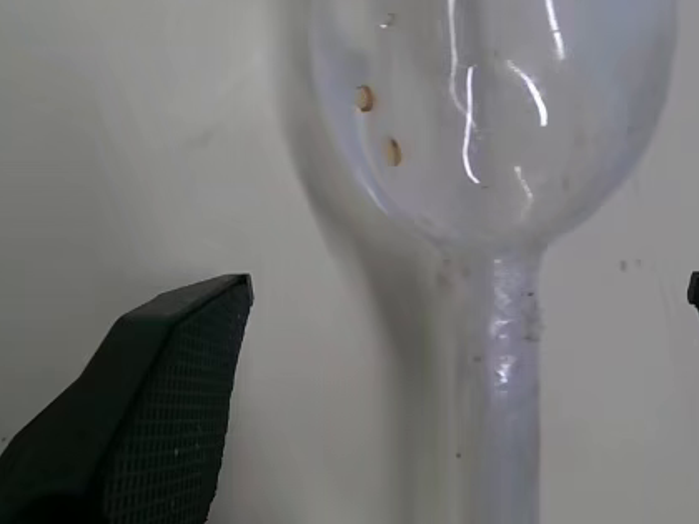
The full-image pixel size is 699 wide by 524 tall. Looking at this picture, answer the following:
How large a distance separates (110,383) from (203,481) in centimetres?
2.1

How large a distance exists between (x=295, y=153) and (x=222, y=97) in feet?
0.057

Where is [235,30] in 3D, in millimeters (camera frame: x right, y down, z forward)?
(-21, -43, 125)

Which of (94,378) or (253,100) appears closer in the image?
(94,378)

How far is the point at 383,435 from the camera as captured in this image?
0.137 meters

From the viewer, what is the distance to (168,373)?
0.074m

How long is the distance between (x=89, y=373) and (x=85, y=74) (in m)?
0.057

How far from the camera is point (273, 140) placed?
128mm

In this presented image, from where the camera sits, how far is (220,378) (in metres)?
0.090

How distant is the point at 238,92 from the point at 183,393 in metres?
0.066

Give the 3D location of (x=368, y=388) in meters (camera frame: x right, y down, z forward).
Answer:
(0.004, 0.025, 0.136)

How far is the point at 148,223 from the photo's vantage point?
11.2 cm

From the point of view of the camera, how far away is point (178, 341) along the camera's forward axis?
3.01 inches

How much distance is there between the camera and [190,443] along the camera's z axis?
0.079 meters

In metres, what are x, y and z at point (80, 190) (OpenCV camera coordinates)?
(-0.041, -0.011, 0.106)

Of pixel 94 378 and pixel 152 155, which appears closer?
pixel 94 378

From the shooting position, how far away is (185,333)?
0.256ft

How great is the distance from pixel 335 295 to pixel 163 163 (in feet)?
0.134

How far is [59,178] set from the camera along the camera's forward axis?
10.4 centimetres
